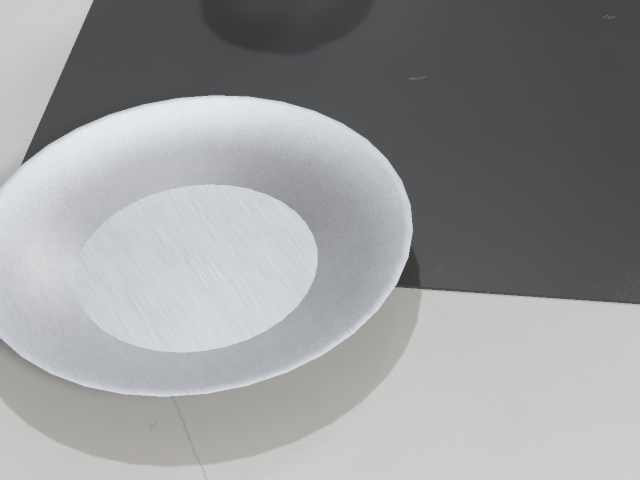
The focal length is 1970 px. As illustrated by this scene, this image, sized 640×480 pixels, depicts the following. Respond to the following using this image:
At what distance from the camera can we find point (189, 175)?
2.266ft

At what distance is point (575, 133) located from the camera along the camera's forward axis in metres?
0.701

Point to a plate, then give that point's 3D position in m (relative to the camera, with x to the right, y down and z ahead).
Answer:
(197, 245), at (-0.041, 0.002, 0.666)

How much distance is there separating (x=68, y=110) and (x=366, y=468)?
0.211m

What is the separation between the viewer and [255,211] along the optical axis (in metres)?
0.677

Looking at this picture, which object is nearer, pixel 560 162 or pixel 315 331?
pixel 315 331

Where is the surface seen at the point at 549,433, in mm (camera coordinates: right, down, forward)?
(70, 59, 599)

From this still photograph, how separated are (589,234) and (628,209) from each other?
0.060 feet

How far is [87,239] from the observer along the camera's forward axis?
673mm

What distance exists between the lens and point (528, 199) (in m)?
0.677

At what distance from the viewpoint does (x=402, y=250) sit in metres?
0.636

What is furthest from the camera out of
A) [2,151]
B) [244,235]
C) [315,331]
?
[2,151]

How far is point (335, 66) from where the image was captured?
740 millimetres

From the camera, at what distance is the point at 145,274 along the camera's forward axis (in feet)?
2.157

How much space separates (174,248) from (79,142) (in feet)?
0.187

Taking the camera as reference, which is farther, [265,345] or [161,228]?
[161,228]

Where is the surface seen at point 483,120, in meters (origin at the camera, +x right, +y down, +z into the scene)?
(0.059, -0.043, 0.710)

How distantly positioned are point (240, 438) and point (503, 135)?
0.540 feet
